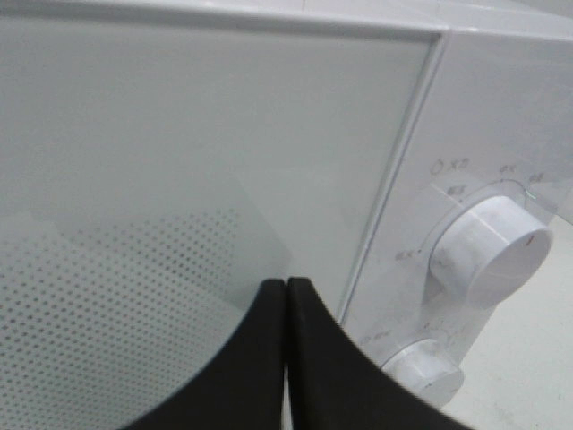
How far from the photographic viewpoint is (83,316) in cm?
10.1

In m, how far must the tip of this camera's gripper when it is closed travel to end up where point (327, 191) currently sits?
0.035

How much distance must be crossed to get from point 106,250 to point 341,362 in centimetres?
5.4

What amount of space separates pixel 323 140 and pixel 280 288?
3.8 cm

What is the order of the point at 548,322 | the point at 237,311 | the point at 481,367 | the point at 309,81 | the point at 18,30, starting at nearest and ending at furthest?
the point at 18,30, the point at 309,81, the point at 237,311, the point at 481,367, the point at 548,322

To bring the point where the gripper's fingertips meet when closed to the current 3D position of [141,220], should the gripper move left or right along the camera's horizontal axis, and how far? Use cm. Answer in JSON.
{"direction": "left", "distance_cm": 3.1}

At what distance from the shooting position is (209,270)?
0.364 ft

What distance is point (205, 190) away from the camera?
0.098 m

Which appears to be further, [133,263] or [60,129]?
[133,263]

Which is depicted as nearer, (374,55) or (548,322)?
(374,55)

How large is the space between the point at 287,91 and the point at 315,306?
47 mm

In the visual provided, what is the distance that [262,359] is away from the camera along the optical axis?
7.8 cm

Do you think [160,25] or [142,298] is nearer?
[160,25]

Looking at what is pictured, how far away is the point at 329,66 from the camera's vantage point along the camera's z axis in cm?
9.6

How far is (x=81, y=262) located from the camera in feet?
0.306

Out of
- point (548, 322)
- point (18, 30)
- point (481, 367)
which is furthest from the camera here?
point (548, 322)

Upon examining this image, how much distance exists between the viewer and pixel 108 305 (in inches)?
4.03

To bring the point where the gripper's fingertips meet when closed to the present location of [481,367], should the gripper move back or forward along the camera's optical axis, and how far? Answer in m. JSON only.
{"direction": "forward", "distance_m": 0.241}

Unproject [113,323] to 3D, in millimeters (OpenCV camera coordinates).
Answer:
(-41, 30, 106)

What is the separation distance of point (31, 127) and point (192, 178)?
31 mm

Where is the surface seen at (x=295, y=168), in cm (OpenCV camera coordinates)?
(0.2, -0.6, 10.7)

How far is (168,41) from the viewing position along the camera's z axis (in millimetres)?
78

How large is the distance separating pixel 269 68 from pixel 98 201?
4.3 cm

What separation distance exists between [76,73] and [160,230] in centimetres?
3.8

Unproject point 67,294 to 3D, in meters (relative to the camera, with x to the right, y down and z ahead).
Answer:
(-0.047, 0.021, 0.096)

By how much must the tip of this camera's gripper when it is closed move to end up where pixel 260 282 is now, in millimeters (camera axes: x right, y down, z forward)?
(-7, -8, 2)

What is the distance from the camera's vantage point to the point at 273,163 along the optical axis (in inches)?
4.04
